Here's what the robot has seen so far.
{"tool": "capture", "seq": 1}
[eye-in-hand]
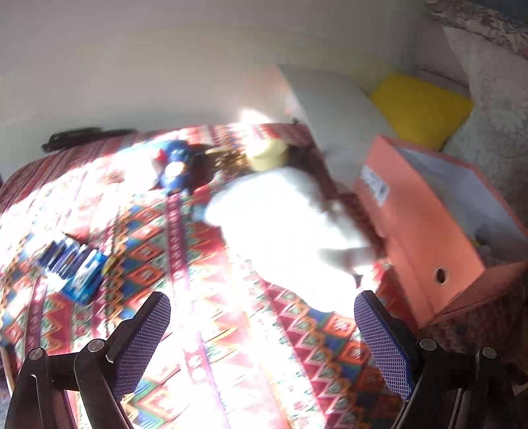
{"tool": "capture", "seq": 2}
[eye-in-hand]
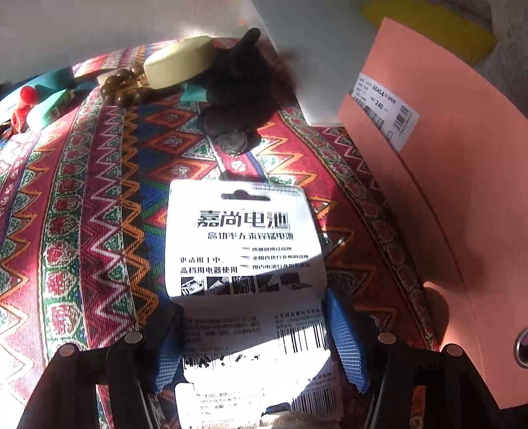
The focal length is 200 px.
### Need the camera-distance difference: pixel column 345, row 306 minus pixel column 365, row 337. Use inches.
0.9

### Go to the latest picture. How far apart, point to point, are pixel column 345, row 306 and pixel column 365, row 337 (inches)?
0.9

